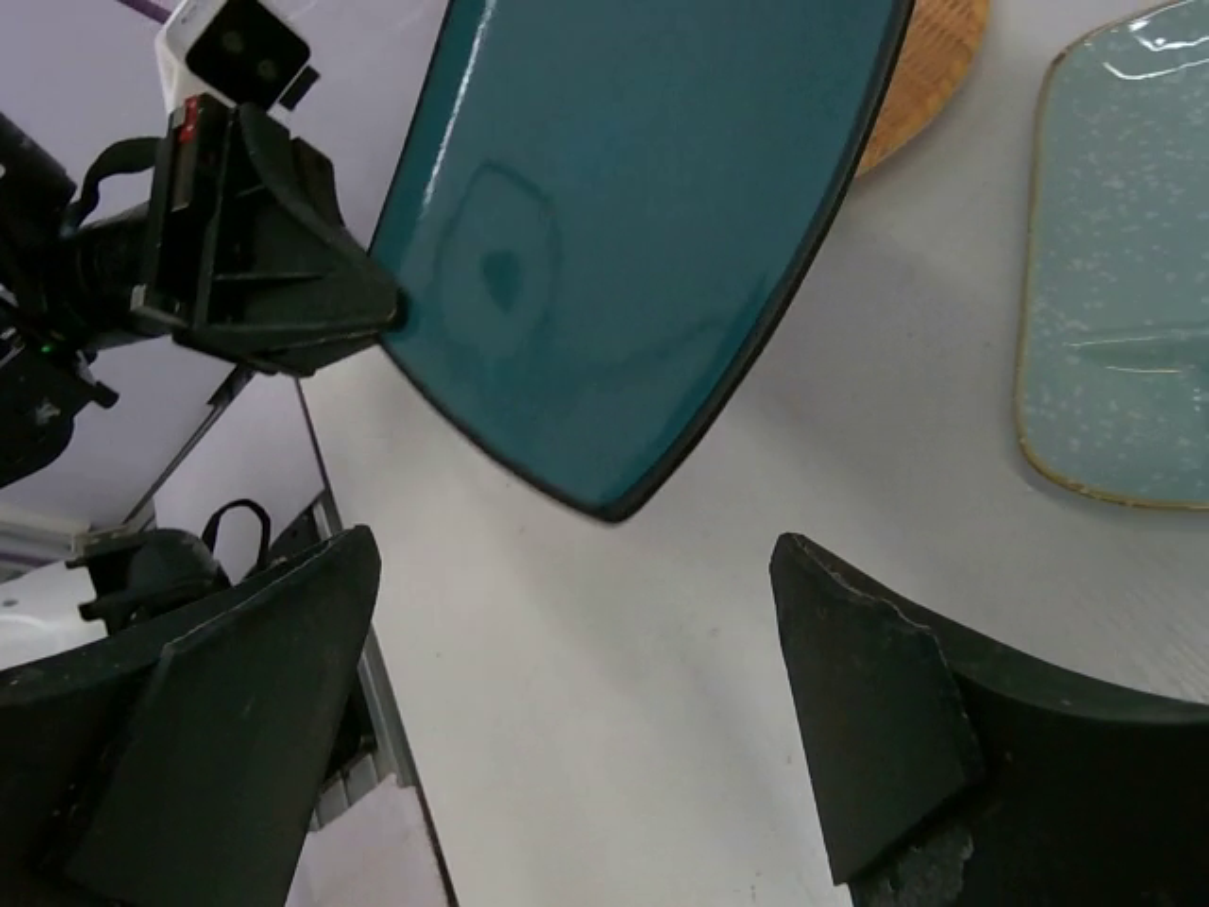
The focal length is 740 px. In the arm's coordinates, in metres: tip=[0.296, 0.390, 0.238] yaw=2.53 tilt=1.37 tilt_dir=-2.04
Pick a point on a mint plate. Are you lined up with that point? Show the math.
Mint plate: pixel (1124, 284)
Spot straight below the gripper: (870, 685)
Offset right in the image ~ 0.128 m
Offset up in the image ~ 0.148 m
Image right, in the arm's axes = (cos(yaw), sin(yaw)) = (cos(2.53), sin(2.53)) = (-0.819, 0.574)
Image up, in the arm's axes = (-sin(yaw), cos(yaw)) = (-0.574, -0.819)
Move = offset right * image right + offset up * image up = 0.128 * (-0.819, 0.574) + 0.148 * (-0.574, -0.819) = (-0.190, -0.048) m
New position = tip + move = (0.296, 0.390) + (-0.190, -0.048) = (0.106, 0.342) m
Length of the move = sqrt((-0.190)**2 + (-0.048)**2) = 0.196 m
Lined up (within 0.02 m)? 0.196 >= 0.02, so no
